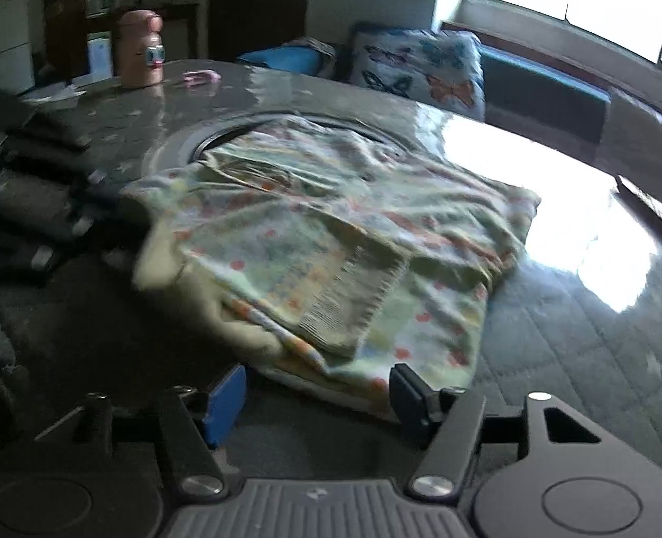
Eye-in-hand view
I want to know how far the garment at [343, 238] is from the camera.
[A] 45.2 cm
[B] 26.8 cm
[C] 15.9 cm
B
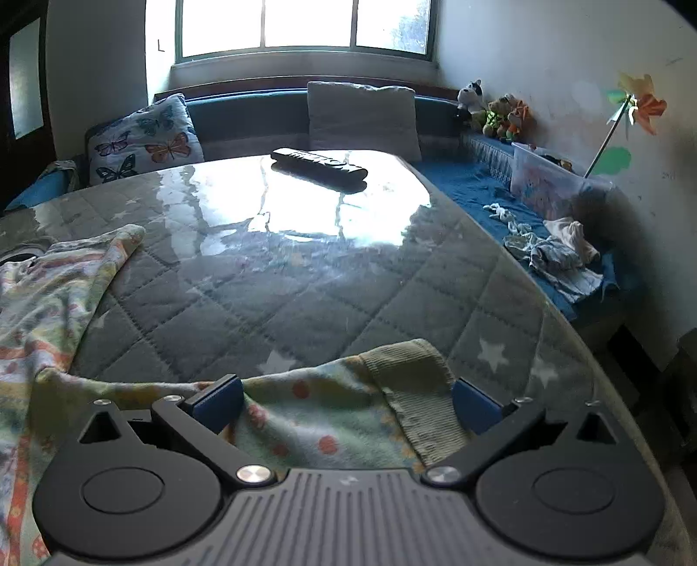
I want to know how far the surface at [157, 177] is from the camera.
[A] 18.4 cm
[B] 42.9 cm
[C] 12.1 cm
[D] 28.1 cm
B
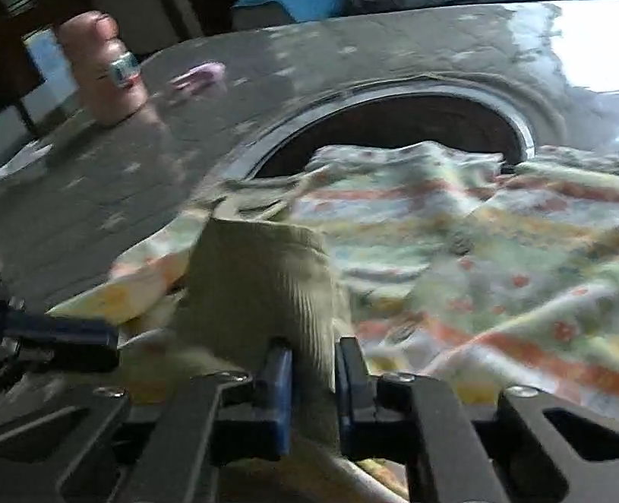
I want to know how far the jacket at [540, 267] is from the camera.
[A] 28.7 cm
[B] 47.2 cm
A
